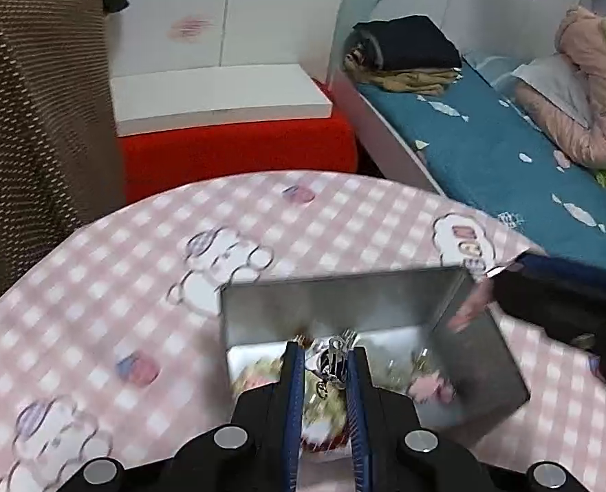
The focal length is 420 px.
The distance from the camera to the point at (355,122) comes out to 1.258 metres.
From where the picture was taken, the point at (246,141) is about 1.087 metres away.
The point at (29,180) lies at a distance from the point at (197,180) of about 0.621 metres.
